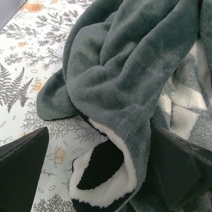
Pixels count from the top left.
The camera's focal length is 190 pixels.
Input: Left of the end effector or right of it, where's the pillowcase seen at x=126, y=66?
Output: The answer is right.
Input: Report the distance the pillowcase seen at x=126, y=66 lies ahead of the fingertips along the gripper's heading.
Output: Approximately 64 millimetres.
